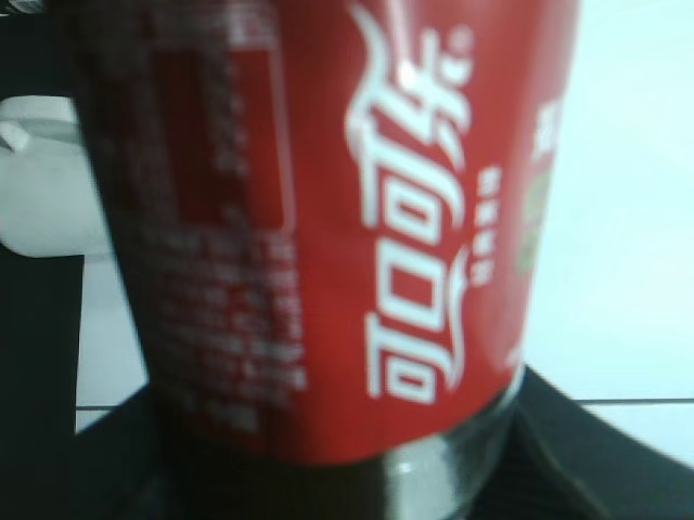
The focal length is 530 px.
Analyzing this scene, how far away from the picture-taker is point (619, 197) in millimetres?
399

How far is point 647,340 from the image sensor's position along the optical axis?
1.259 ft

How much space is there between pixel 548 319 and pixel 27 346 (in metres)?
0.347

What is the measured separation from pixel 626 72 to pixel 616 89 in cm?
1.7

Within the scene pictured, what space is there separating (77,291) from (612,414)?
1.281ft

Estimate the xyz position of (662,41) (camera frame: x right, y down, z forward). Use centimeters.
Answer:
(24.4, -15.5, 41.8)

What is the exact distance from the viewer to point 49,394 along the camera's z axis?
35.2cm

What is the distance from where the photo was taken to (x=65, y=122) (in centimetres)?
31.4

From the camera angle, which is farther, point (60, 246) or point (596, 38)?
point (596, 38)

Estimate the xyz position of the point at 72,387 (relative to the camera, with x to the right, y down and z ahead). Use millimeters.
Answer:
(-197, 104, 381)

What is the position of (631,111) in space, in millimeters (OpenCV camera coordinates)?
(215, -99, 409)

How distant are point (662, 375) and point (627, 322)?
0.043 metres

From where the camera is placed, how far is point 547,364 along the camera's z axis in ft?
1.260

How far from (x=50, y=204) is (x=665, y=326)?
0.415 meters

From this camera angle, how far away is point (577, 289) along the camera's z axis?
1.279 feet

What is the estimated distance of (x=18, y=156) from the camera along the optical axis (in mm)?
304

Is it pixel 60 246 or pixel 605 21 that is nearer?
pixel 60 246

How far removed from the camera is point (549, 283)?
391mm

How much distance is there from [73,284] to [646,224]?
1.375 ft

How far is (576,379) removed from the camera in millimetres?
382

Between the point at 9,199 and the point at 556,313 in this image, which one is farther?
the point at 556,313
